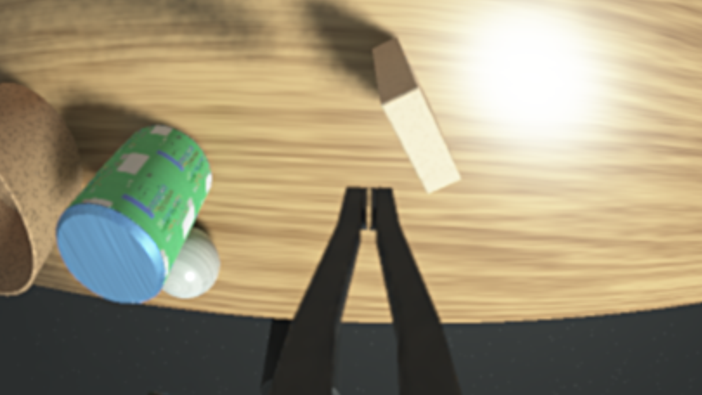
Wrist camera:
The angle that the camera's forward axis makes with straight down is 33 deg.
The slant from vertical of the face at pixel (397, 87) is 1 deg.
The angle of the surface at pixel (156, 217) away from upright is 0 deg.
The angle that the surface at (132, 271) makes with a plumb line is 90 deg.
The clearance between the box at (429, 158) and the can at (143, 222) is 140 mm.
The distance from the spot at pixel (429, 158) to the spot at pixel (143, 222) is 152 mm.
